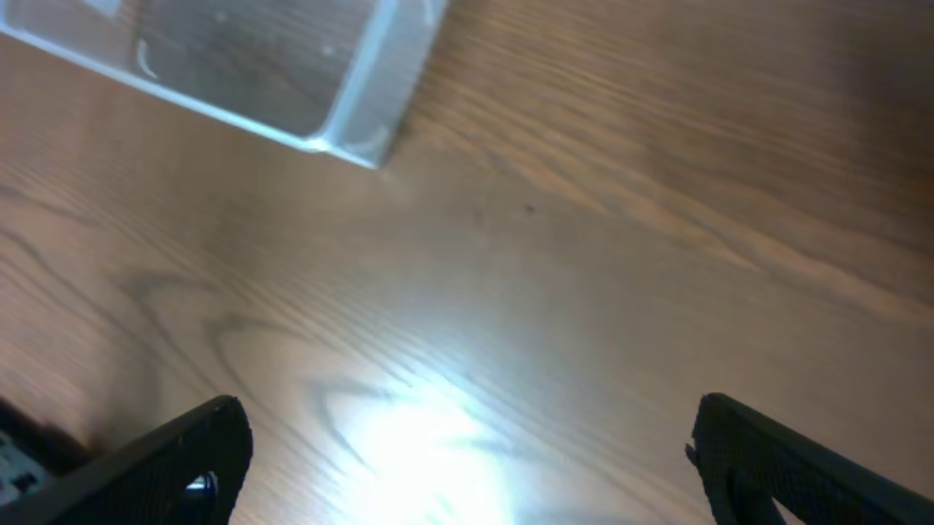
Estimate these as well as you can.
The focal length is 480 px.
(1) Left or right: where is the container @ (x=296, y=67) relative to the jaws?
Solution: left
(2) What advance is still needed to bring the fingertips level with the container @ (x=296, y=67), in metres?
Solution: 0.362
(3) on the wrist cam picture how far up or down is the container @ (x=296, y=67) from where the fingers aim
I need it in metres. Count down as positive.
Solution: -0.054
